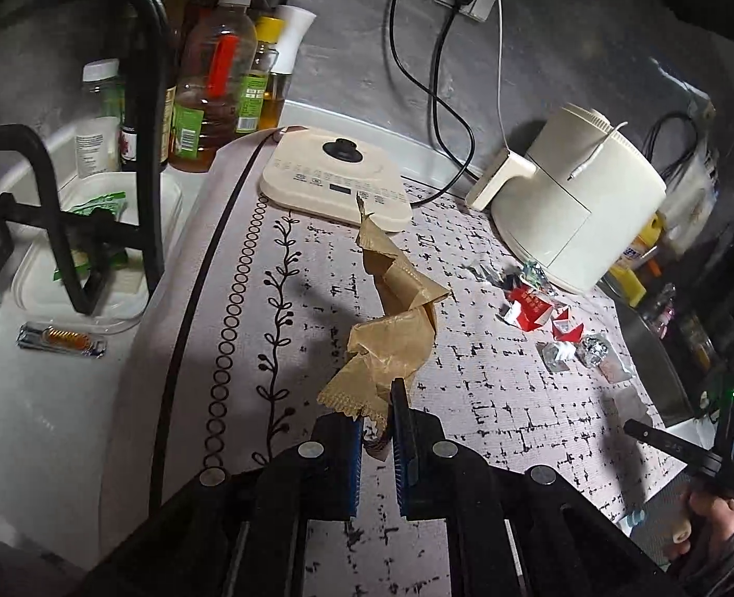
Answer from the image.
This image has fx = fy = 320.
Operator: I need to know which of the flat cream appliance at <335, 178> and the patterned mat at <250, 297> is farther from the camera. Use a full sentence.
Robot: Between the flat cream appliance at <335, 178> and the patterned mat at <250, 297>, the greater distance from the camera belongs to the flat cream appliance.
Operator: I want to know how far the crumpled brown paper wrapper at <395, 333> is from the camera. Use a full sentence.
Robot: From where the picture was taken, the crumpled brown paper wrapper at <395, 333> is about 149 millimetres away.
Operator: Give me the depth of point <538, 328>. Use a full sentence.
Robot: Point <538, 328> is at a depth of 353 millimetres.
